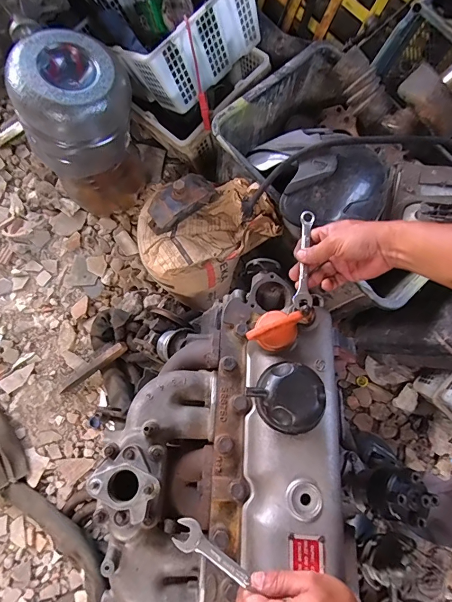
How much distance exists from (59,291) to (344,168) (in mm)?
877

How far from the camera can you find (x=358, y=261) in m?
0.47

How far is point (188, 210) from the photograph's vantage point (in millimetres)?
916

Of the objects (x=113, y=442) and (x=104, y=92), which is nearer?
(x=113, y=442)

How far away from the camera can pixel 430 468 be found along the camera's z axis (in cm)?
105.0

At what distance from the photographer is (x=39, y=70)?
78.7 cm

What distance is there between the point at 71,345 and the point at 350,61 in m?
1.01

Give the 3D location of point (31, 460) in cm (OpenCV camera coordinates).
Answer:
(-52.1, 42.6, 100.1)

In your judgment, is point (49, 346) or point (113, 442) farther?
point (49, 346)

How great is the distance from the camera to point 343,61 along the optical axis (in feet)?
2.64

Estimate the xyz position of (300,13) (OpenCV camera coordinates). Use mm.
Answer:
(200, -777, 1009)

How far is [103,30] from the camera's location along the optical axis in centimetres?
104.4

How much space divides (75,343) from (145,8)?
3.087 ft

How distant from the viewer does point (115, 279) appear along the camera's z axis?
3.813ft

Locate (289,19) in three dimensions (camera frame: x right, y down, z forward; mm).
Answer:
(176, -777, 1032)

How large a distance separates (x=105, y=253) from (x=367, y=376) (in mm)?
884

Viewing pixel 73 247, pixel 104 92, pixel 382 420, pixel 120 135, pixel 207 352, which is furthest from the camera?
pixel 73 247

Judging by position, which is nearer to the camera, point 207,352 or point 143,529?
point 143,529

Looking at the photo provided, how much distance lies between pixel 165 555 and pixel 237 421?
0.19 metres

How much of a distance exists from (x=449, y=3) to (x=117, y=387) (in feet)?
3.81

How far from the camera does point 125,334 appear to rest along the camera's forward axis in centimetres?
105.5

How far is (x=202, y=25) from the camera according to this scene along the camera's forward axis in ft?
2.75

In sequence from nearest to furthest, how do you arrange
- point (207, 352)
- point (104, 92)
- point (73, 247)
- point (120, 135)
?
point (207, 352) < point (104, 92) < point (120, 135) < point (73, 247)
